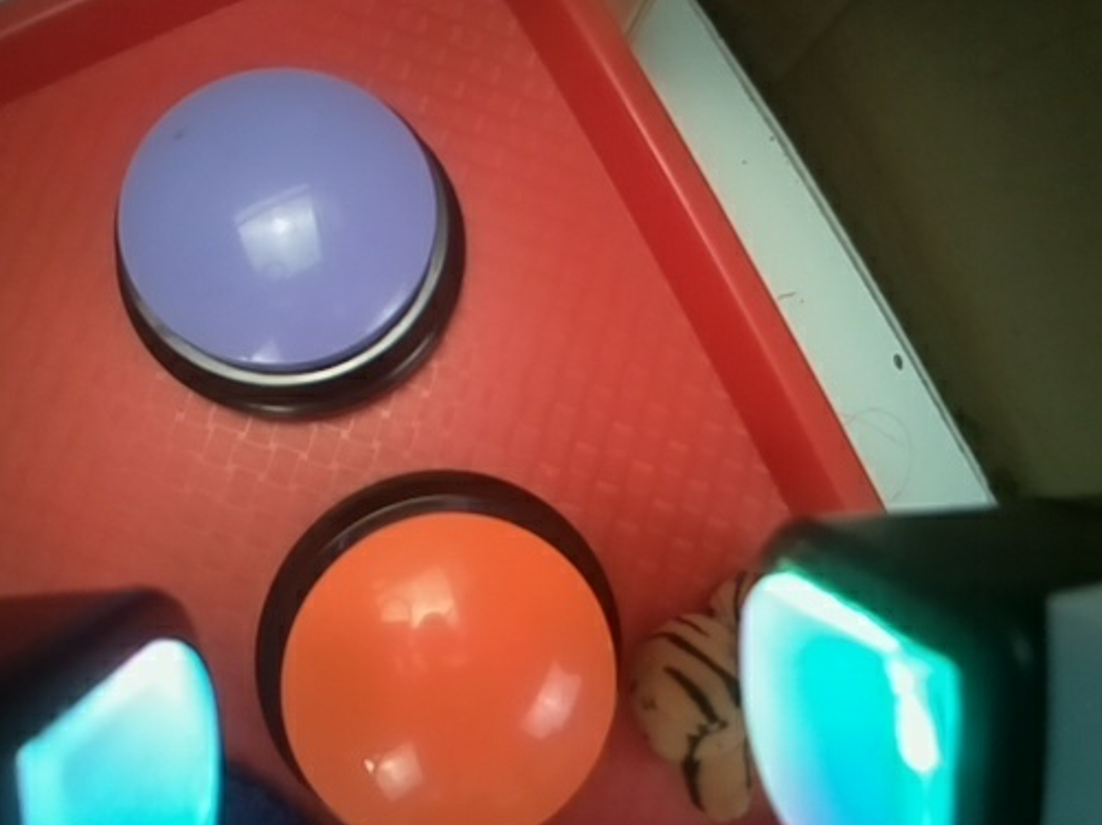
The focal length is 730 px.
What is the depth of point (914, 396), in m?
0.22
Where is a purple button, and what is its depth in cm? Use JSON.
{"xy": [279, 227], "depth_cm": 15.5}
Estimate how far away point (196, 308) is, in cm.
15.2
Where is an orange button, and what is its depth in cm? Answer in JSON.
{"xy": [448, 681], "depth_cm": 14.5}
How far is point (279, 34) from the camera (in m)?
0.20
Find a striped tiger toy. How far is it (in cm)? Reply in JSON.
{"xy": [694, 712], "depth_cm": 16.3}
